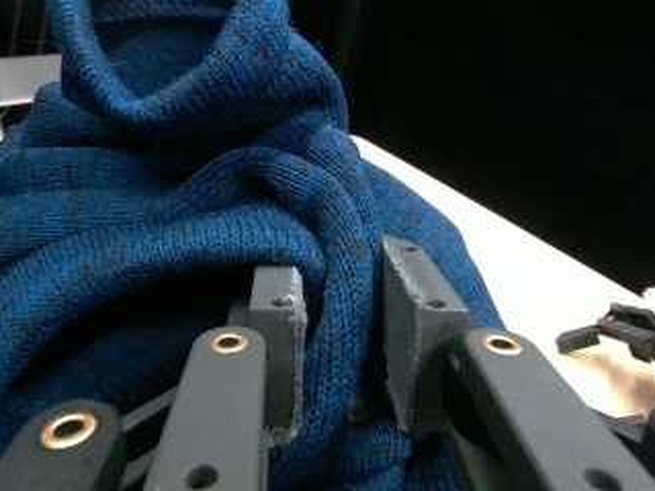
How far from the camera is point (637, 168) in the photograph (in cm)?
98.1

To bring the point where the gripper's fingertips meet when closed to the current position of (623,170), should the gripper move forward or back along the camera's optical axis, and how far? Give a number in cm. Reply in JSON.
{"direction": "forward", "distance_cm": 89.0}

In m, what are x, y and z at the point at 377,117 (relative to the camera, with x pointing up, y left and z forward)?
(0.414, -0.159, 1.451)

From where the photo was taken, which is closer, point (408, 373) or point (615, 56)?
point (408, 373)

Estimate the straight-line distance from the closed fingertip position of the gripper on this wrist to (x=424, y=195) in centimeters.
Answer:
58.6

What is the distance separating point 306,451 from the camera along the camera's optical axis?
8.5cm

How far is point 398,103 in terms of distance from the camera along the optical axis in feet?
4.526

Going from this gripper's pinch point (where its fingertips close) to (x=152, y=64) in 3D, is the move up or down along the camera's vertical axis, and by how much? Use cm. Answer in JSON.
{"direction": "up", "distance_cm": 5.5}

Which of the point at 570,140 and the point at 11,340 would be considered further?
the point at 570,140

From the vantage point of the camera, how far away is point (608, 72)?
97.3 centimetres

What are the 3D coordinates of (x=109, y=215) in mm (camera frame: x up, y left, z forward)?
(6, 47, 92)

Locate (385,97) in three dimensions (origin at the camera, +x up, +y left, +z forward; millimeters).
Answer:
(465, -180, 1407)

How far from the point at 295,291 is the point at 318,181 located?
2.6 cm

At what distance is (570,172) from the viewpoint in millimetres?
1081

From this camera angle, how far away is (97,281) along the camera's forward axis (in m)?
0.084

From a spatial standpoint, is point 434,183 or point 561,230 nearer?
point 434,183

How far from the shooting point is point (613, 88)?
97.5 cm

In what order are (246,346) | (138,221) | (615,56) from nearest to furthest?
(246,346)
(138,221)
(615,56)

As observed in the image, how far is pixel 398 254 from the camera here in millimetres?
97

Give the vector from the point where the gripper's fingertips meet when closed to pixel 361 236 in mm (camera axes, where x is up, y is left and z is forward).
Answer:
(10, -5, -18)

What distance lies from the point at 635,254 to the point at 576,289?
58.0cm

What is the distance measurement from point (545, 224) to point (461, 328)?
119.9 centimetres

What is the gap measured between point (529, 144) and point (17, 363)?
48.06 inches

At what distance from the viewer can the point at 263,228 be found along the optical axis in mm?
91

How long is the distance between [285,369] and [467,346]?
0.031m

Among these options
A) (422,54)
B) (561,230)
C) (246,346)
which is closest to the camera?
(246,346)

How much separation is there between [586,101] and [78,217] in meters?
1.162
